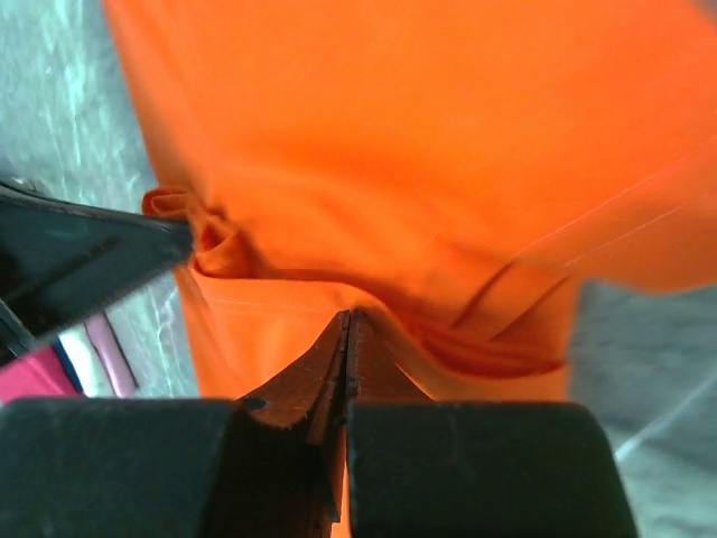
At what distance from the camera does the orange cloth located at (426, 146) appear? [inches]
4.4

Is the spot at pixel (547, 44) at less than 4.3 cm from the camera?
no

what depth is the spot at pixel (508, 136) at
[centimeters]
9.8

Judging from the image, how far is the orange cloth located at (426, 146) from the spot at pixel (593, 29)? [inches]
1.7

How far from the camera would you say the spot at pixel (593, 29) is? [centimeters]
8.1

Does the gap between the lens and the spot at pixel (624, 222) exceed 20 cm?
no

